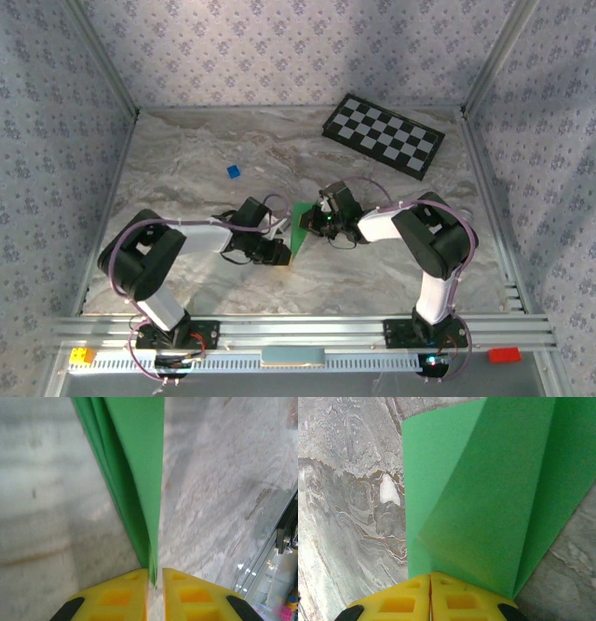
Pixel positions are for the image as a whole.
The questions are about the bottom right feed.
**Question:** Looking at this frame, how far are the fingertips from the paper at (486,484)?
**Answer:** Approximately 5.4 centimeters.

